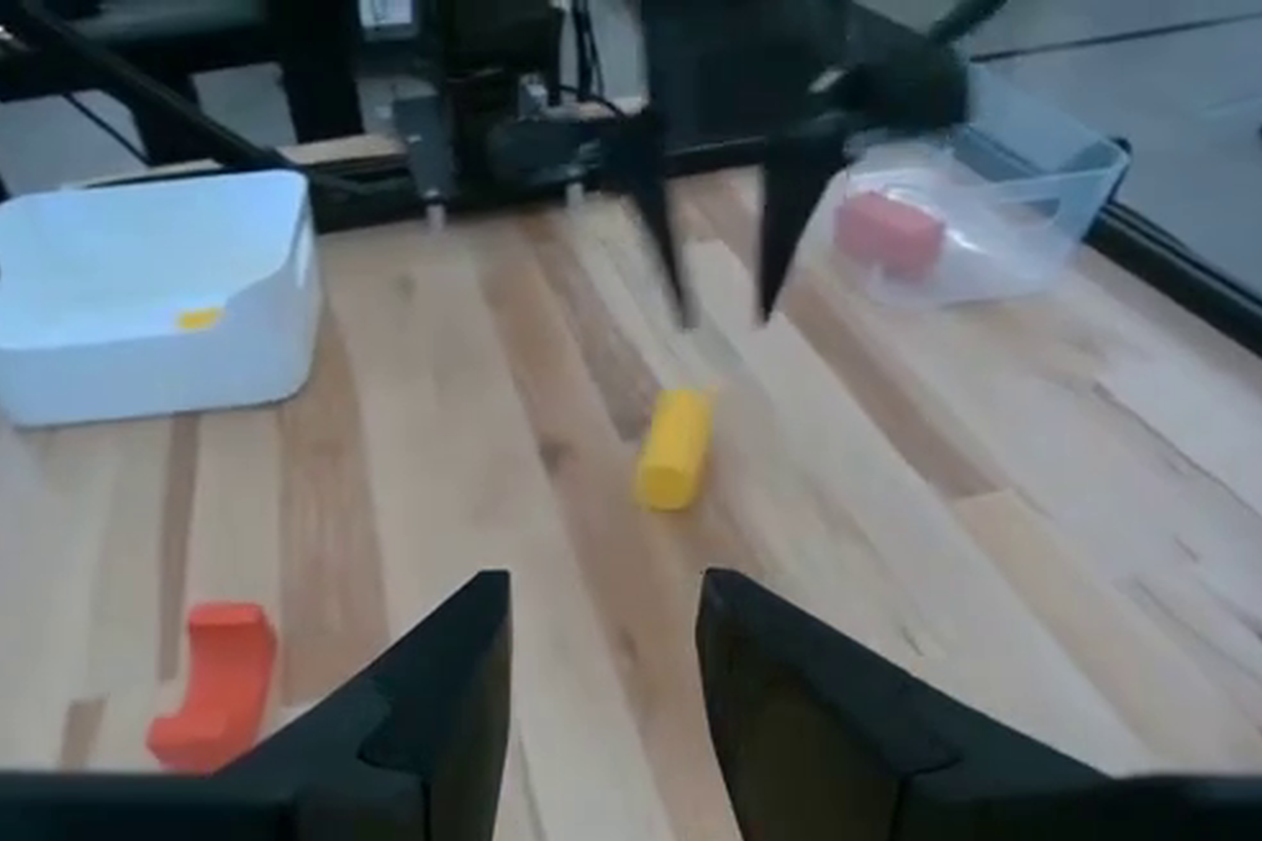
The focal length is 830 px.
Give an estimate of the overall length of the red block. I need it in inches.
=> 2.7
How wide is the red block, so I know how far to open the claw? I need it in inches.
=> 1.6
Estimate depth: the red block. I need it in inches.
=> 19.2
